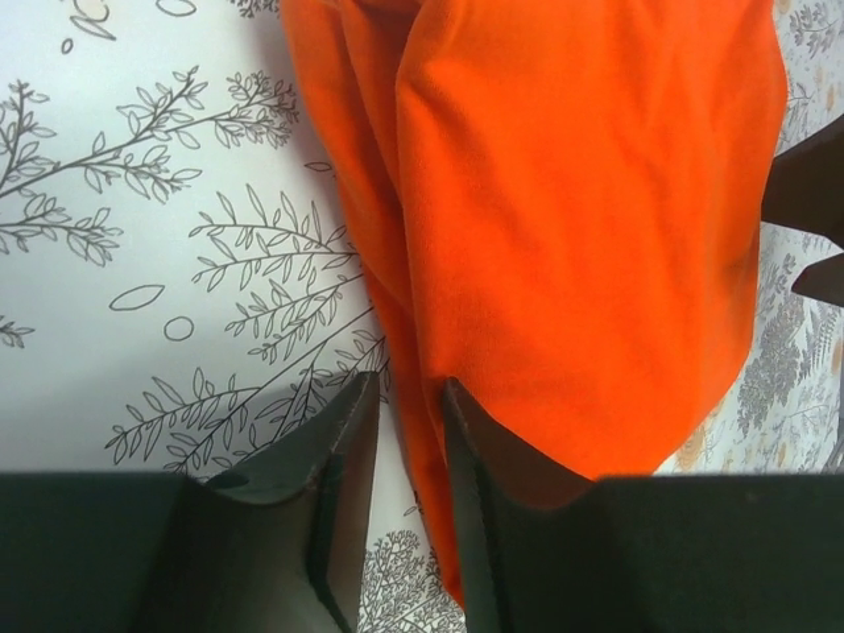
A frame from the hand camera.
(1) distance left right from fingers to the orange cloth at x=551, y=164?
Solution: right: 1.7 in
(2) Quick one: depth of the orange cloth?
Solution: 6.0 in
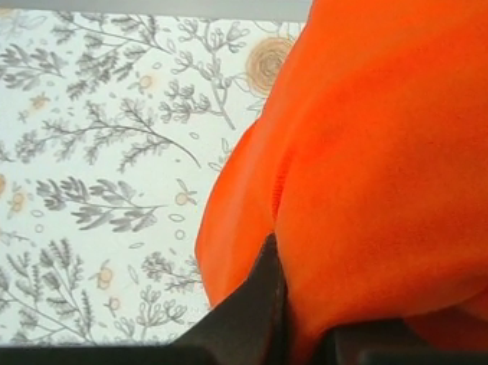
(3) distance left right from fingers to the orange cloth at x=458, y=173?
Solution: right: 1.1 in
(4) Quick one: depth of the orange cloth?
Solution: 4.0 in
